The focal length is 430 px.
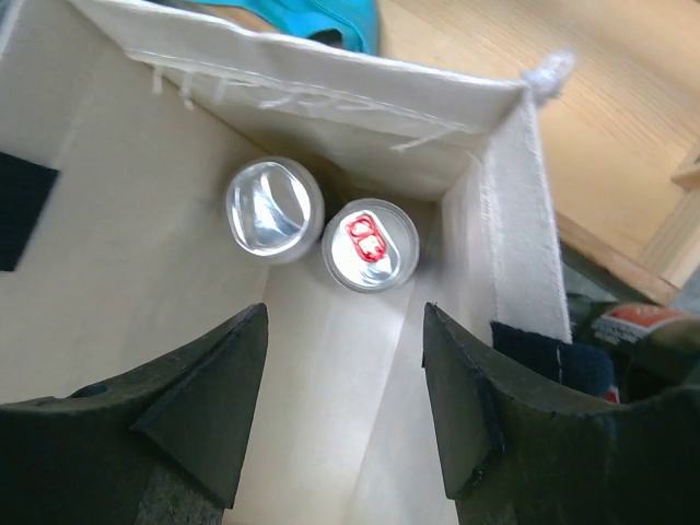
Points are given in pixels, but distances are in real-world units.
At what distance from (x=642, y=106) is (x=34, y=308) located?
407mm

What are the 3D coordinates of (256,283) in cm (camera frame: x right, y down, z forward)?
(-8.2, 1.9, 34.5)

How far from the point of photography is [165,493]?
0.07 meters

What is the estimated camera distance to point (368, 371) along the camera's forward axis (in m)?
0.36

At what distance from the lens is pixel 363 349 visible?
1.180ft

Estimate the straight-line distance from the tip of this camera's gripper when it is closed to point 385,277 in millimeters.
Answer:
83

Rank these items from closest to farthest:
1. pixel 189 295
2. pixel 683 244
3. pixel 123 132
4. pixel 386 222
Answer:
pixel 123 132 < pixel 386 222 < pixel 189 295 < pixel 683 244

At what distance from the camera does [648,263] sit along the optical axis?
12.50 inches

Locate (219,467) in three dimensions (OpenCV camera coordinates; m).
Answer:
(-0.032, 0.048, 0.099)

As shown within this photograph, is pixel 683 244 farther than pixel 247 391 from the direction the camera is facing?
Yes

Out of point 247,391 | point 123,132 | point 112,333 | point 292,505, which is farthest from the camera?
point 292,505

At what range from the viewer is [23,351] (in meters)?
0.15

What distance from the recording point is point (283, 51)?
0.376ft

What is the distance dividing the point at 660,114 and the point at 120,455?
16.00 inches

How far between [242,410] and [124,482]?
5.5cm

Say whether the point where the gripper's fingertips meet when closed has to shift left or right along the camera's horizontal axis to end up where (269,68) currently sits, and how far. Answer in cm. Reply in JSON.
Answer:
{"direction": "left", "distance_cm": 2.0}

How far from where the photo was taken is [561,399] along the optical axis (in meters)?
0.07

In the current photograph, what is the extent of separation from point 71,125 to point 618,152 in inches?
14.11

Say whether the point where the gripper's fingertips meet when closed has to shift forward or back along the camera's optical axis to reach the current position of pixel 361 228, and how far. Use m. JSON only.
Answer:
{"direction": "forward", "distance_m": 0.080}

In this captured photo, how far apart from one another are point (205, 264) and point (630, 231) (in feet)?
1.03

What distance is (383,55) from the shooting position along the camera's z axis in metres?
0.36

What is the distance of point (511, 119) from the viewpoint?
106 millimetres

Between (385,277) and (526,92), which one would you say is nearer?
(526,92)

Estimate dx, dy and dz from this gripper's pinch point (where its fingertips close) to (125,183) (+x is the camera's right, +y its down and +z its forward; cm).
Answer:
(-8.9, -5.0, 2.3)

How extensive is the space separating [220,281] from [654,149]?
340 millimetres

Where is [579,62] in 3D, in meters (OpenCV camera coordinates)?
(0.176, -0.157, 0.339)

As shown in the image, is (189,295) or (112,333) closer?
(112,333)
